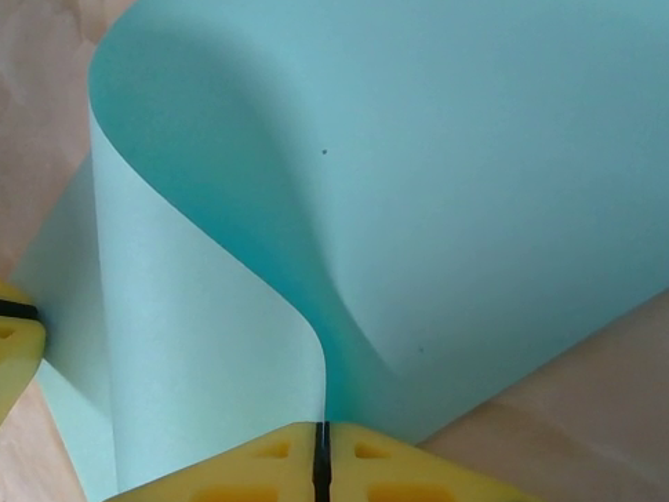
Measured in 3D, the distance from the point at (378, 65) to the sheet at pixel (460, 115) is 1.6 cm.
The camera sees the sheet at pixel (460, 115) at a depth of 8.2 cm.
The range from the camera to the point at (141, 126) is 11.2 cm.
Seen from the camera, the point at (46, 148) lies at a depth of 13.7 cm.
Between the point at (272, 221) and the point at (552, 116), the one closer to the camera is the point at (552, 116).
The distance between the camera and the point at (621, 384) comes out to 7.6 cm.
